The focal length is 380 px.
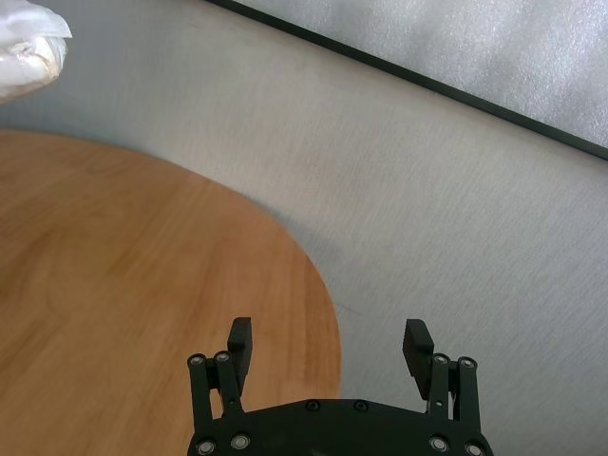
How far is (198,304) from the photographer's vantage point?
354 mm

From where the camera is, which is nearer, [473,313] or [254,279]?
[254,279]

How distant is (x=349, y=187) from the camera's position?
0.54 metres

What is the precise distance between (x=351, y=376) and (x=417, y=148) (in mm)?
419

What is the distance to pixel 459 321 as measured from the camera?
0.58 metres

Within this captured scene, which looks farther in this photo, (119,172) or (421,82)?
(119,172)

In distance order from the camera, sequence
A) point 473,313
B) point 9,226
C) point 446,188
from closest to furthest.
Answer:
point 9,226 < point 446,188 < point 473,313

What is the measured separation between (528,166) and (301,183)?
0.30m

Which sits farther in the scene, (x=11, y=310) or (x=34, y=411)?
(x=11, y=310)

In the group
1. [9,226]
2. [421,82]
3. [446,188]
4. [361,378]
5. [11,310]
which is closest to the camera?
[11,310]

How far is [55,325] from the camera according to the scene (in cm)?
28.5

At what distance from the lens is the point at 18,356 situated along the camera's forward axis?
255mm

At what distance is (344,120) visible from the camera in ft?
1.67

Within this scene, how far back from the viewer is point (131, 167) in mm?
542

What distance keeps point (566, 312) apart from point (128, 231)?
0.59 meters

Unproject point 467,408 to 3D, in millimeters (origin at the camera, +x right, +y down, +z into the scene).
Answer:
(51, 56, 116)

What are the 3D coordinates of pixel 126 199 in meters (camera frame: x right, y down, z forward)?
(-0.222, -0.039, 0.468)

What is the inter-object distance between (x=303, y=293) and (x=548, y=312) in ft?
1.24

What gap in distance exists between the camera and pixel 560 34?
392mm

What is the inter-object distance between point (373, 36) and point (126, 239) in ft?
1.19

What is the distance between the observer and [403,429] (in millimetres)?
104

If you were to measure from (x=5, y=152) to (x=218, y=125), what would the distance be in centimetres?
27.0

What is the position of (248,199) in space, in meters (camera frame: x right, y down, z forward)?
(-0.087, -0.049, 0.590)
